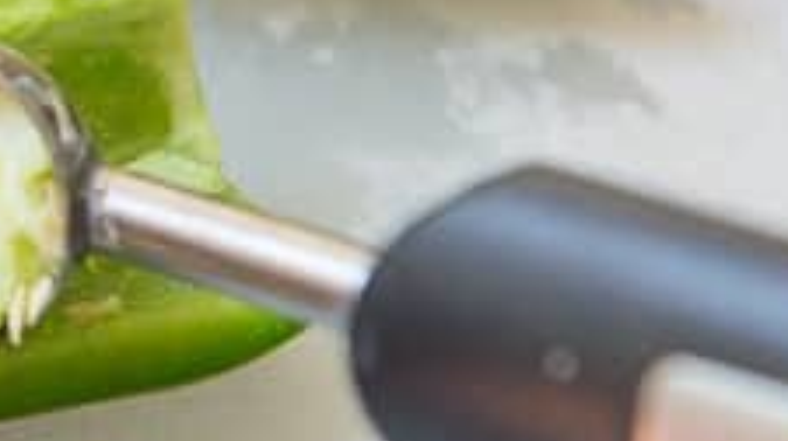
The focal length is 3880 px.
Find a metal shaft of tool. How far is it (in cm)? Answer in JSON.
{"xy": [225, 246], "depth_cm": 27.3}
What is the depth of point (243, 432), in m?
0.30
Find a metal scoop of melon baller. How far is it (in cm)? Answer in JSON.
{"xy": [106, 190], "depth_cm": 28.2}
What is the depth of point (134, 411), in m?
0.30
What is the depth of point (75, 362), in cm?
29.5
